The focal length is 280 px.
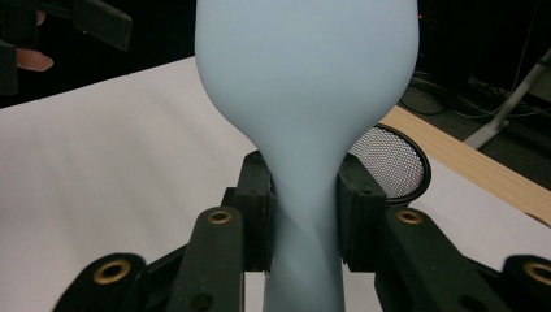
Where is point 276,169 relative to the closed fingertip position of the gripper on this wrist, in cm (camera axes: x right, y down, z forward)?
(-0.8, -0.2, -2.9)

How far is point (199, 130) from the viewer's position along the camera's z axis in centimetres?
38.4

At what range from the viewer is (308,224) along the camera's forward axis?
82 millimetres

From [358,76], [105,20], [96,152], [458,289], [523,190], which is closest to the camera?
[458,289]

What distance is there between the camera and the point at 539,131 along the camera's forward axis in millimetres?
1496

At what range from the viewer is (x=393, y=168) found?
25.9cm

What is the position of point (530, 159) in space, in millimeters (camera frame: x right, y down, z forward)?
(1232, 18, 1350)

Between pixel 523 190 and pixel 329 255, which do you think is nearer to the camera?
pixel 329 255

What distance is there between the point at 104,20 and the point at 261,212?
0.655 feet

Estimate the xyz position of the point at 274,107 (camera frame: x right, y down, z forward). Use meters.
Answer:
(0.000, -0.013, 0.074)

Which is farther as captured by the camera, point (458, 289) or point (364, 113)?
point (364, 113)

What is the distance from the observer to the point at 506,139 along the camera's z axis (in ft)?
4.735

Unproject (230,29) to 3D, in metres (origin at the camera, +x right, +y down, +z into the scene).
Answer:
(-0.011, -0.031, 0.069)

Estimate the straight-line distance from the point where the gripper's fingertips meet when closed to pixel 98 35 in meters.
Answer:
0.187

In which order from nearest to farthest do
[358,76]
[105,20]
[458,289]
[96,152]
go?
[458,289] < [358,76] < [105,20] < [96,152]

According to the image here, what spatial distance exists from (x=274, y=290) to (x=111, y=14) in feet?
0.682

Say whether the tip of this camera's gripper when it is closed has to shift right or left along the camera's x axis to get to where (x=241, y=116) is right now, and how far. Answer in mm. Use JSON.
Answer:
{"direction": "left", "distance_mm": 18}

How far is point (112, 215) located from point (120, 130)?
0.444 feet

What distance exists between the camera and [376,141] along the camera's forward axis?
260mm

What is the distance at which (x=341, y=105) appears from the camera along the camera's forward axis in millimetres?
73

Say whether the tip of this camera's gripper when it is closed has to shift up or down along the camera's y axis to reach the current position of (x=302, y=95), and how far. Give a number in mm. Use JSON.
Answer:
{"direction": "up", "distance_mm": 22}

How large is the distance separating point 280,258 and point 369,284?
20.5 cm

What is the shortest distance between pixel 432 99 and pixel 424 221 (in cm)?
186.0

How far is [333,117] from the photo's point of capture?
0.246ft

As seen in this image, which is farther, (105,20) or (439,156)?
(439,156)

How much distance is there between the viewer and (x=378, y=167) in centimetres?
27.3

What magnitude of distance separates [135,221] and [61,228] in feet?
0.225
